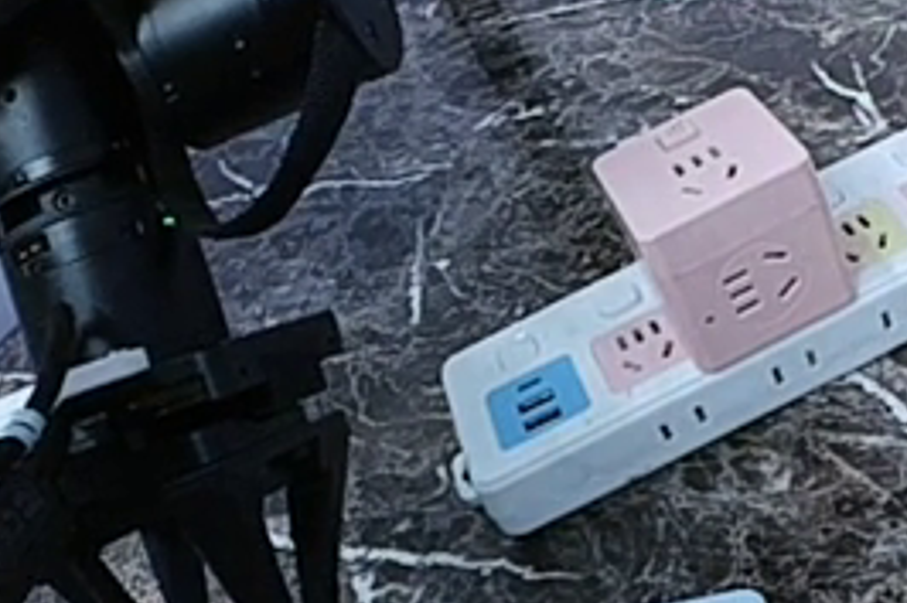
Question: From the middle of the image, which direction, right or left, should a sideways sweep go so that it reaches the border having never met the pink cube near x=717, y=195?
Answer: left

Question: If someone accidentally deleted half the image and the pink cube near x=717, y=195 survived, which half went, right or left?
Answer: left

